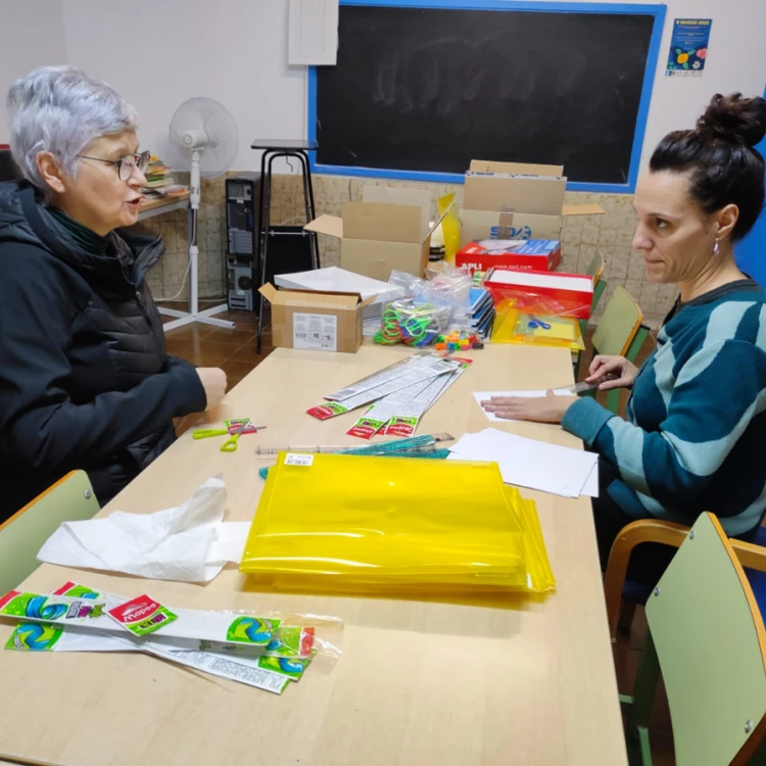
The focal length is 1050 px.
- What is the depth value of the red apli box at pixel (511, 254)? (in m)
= 2.62
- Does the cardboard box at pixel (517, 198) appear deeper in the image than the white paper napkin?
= Yes.
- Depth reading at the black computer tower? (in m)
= 3.87
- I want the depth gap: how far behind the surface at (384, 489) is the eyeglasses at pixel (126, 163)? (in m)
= 0.23
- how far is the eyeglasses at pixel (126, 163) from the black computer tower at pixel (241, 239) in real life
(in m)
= 2.09
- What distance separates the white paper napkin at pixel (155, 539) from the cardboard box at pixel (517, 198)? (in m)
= 1.68
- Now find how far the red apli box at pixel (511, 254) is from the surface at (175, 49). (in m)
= 1.88
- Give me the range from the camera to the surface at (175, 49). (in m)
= 3.86
